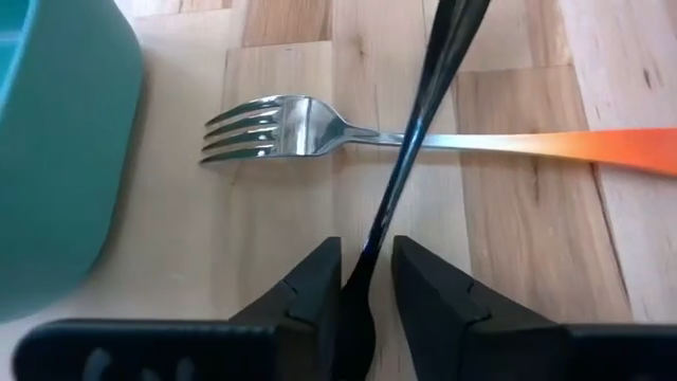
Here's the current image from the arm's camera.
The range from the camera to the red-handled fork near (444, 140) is 11.4cm.
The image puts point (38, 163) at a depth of 8.8cm.
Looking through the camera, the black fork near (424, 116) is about 11.7cm away.
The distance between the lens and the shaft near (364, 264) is 11.1cm.
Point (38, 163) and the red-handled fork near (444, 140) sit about 11.6cm from each other.
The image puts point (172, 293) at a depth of 11.6cm.
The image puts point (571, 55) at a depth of 12.3cm.
